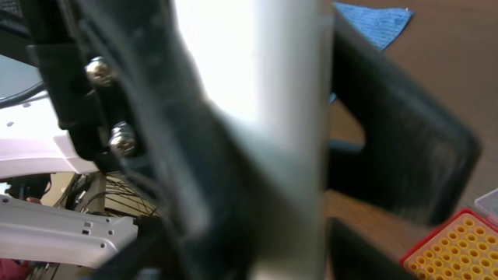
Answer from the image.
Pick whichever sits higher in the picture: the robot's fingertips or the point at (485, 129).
the point at (485, 129)
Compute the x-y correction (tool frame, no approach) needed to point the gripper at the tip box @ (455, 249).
186 millimeters to the right / 119 millimeters down
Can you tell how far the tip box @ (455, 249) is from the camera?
228 millimeters
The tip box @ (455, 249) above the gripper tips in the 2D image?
no
